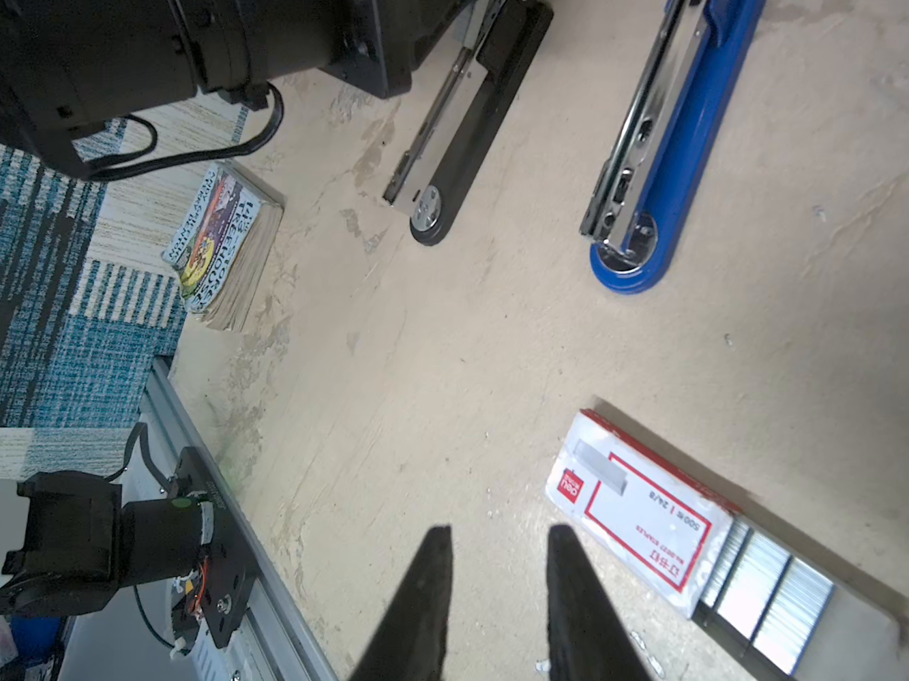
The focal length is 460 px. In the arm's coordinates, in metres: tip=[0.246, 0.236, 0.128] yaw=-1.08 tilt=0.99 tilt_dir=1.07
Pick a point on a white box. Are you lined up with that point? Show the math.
White box: at (638, 507)
Where the gripper would land, going straight down: (671, 510)
Offset right in the image ≈ -0.013 m
Offset up in the image ≈ 0.000 m
Image right, in the arm's axes = (cos(yaw), sin(yaw)) = (cos(-1.08), sin(-1.08)) = (0.471, -0.882)
Image up, in the arm's axes = (-sin(yaw), cos(yaw)) = (0.882, 0.471)
Move = offset right · image right + offset up · image up = -0.013 · (0.471, -0.882) + 0.000 · (0.882, 0.471) = (-0.006, 0.011) m
New position = tip + move = (0.246, 0.236) + (-0.006, 0.011) = (0.240, 0.247) m
Length of the move = √((-0.006)² + 0.011²) = 0.013 m
Lined up (within 0.02 m)? 0.013 < 0.02, so yes
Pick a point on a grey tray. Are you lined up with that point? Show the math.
Grey tray: at (872, 645)
Where the gripper would land, going straight down: (671, 510)
Offset right in the image ≈ 0.052 m
Offset up in the image ≈ -0.032 m
Image right, in the arm's axes = (cos(yaw), sin(yaw)) = (cos(-1.08), sin(-1.08)) = (0.471, -0.882)
Image up, in the arm's axes = (-sin(yaw), cos(yaw)) = (0.882, 0.471)
Move = offset right · image right + offset up · image up = 0.052 · (0.471, -0.882) + (-0.032) · (0.882, 0.471) = (-0.004, -0.061) m
New position = tip + move = (0.246, 0.236) + (-0.004, -0.061) = (0.242, 0.175) m
Length of the move = √((-0.004)² + (-0.061)²) = 0.061 m
Lined up (within 0.02 m)? 0.061 ≥ 0.02, so no
